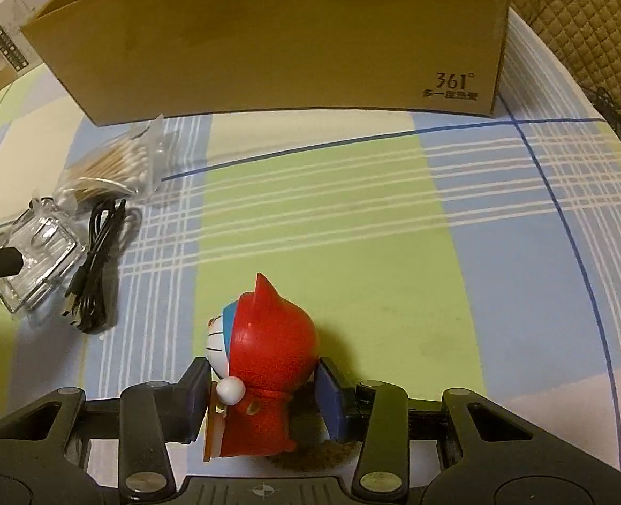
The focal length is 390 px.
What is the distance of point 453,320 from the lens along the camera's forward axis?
7.57 inches

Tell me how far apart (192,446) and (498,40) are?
0.282m

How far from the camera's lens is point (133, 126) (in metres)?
0.312

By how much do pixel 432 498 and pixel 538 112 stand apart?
28.8 centimetres

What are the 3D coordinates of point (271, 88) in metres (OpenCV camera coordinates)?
(-0.025, -0.116, 0.266)

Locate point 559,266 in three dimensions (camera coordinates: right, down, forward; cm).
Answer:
(14.2, 0.6, 19.5)

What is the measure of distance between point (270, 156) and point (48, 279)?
0.176 m

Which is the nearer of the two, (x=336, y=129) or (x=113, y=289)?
(x=113, y=289)

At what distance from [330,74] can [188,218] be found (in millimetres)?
134

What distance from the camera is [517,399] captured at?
166 mm

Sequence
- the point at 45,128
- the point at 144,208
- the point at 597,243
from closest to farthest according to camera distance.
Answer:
the point at 597,243 → the point at 144,208 → the point at 45,128

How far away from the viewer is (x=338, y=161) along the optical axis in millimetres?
254

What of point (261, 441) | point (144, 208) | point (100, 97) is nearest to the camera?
point (261, 441)

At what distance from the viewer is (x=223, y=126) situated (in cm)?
28.9

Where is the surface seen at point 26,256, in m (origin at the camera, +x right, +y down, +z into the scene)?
(-0.204, 0.001, 0.237)

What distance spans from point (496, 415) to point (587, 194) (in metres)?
0.207

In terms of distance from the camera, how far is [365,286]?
0.688ft

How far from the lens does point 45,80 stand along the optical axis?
0.410 meters

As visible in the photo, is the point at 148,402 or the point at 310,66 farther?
the point at 310,66

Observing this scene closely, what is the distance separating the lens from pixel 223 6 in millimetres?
205

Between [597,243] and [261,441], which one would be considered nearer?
[261,441]

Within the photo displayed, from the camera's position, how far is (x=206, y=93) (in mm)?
277

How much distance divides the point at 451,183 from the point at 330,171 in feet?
0.251
